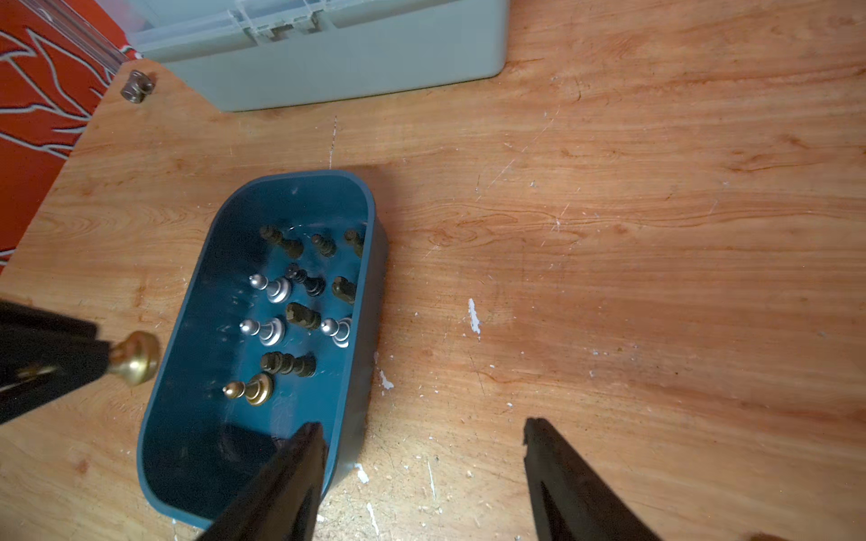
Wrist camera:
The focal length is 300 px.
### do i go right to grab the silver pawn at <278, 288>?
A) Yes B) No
B

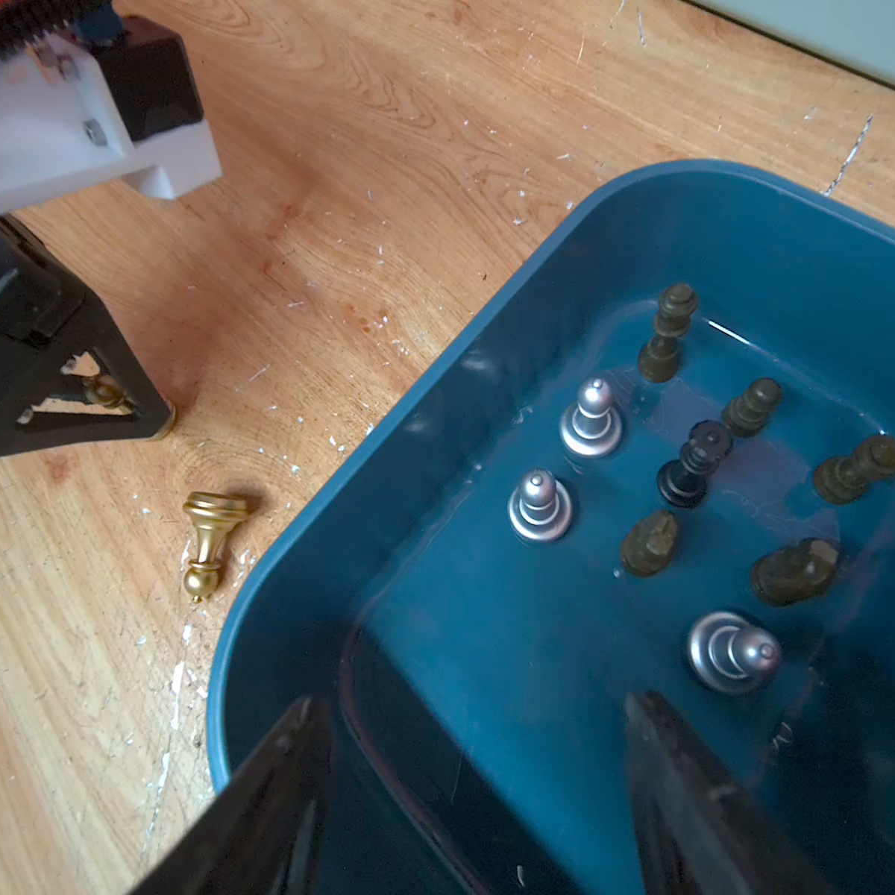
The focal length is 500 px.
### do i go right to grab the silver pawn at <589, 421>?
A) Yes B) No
A

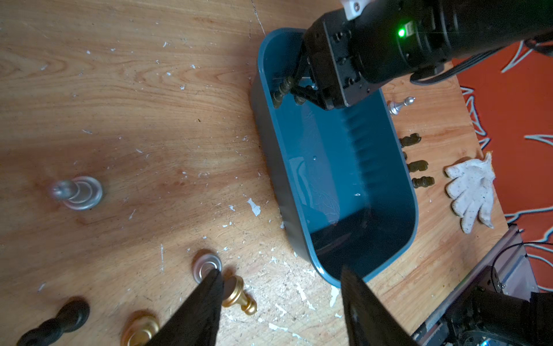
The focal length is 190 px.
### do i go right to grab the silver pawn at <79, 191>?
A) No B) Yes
A

